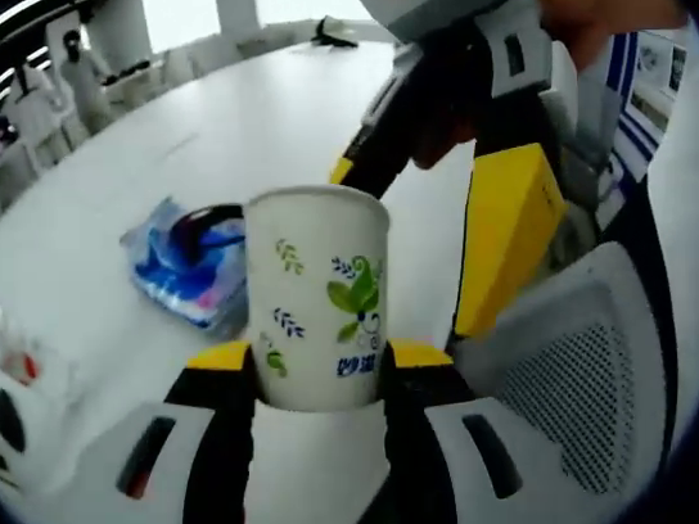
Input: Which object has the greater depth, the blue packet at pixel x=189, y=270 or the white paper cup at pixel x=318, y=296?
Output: The blue packet is further.
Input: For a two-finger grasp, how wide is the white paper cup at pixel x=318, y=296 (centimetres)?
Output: Something like 5.1 centimetres.
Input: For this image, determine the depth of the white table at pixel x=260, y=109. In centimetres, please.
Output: The camera is 62.1 centimetres from the white table at pixel x=260, y=109.
